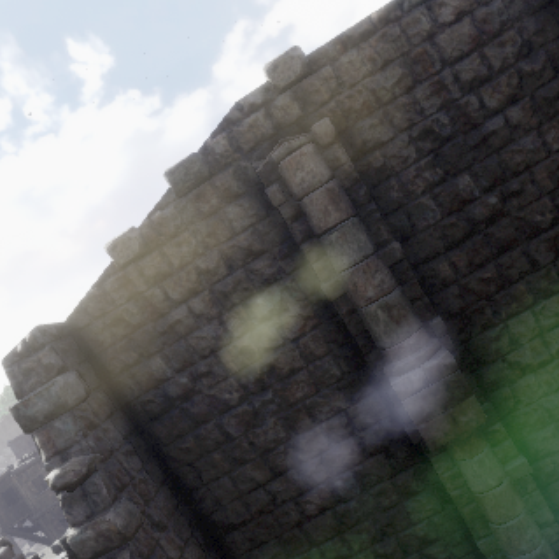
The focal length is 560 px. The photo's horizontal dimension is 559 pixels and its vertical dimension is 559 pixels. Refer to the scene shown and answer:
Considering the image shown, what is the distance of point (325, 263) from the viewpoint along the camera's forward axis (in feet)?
28.5

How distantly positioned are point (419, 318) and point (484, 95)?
3433 millimetres

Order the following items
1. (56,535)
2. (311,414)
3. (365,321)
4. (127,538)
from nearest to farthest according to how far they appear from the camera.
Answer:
(127,538), (365,321), (311,414), (56,535)

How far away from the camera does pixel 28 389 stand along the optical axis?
333 inches

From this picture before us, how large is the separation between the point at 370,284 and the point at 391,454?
9.83 ft

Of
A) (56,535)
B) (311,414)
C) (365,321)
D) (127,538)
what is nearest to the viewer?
(127,538)

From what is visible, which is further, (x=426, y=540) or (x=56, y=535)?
(x=56, y=535)

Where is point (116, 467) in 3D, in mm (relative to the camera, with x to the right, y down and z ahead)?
(-2414, 2835, 8296)

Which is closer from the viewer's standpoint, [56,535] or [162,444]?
[162,444]

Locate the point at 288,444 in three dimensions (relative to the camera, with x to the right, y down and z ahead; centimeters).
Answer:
(17, 281, 922)

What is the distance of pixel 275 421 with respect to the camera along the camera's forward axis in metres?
9.21

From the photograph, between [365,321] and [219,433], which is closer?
[365,321]

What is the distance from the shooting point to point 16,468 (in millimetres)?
32733

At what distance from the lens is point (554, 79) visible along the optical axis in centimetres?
842

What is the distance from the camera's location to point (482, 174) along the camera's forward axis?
8628 millimetres

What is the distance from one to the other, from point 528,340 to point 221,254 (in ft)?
16.7

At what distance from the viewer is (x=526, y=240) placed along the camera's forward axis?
8.58 meters

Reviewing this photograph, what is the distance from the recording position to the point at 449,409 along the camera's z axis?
808 cm

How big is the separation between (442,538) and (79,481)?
596 centimetres

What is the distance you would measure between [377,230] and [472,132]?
80.6 inches

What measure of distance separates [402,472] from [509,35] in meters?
6.92

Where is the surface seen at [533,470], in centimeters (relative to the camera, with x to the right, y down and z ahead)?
(426, 320, 873)

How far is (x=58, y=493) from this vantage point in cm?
792
